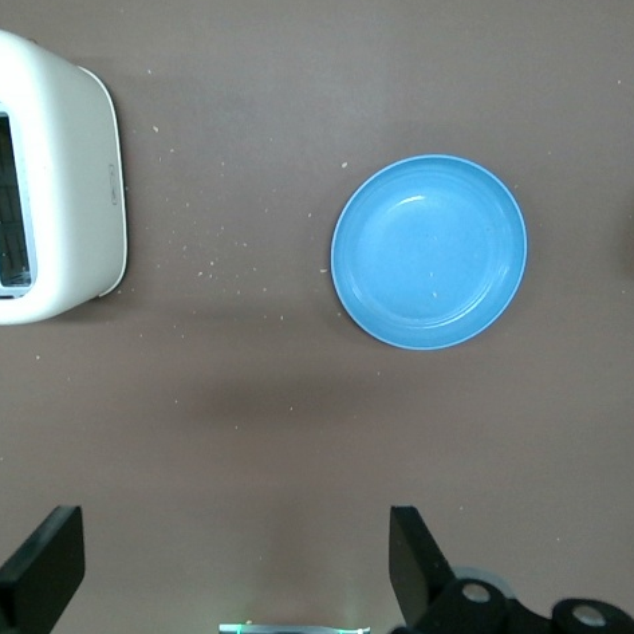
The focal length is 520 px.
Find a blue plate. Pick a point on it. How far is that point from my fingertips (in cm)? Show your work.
Where the fingertips would meet: at (238, 517), depth ≈ 16.4 cm
Blue plate: at (429, 241), depth ≈ 54.3 cm
Forward = object depth − fingertip depth = 54.3 − 16.4 = 37.9 cm
Right of the fingertips ≈ 17.6 cm
Down from the fingertips ≈ -14.5 cm
Distance = √(forward² + right² + down²) = √(37.9² + 17.6² + (-14.5)²) = 44.2 cm
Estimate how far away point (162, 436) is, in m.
0.615
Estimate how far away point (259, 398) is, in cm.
59.9
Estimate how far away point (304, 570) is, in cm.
65.3
